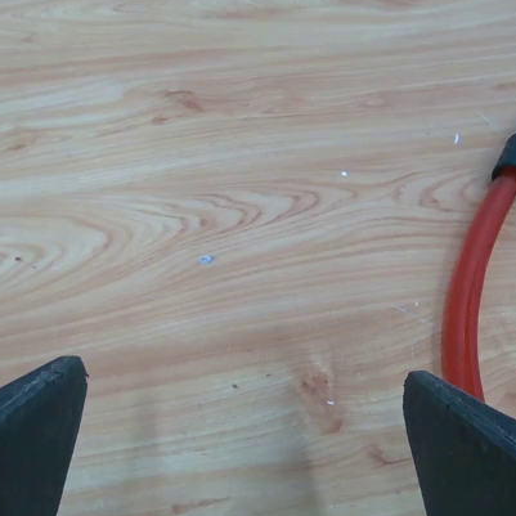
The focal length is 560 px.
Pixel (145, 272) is 0.0 in above the table.
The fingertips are 2.7 in off the table.
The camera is 8.2 in above the table.
